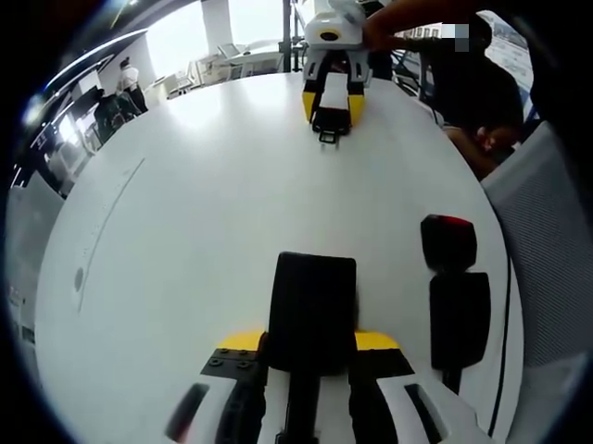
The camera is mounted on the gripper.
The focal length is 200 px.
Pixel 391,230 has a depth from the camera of 6.5 inches.
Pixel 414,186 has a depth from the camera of 7.6 inches.
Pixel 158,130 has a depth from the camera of 12.1 inches.
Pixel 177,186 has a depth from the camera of 8.0 inches.
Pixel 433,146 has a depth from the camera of 9.4 inches.
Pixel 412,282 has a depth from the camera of 5.5 inches.
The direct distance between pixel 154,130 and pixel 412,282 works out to 22.3 inches.
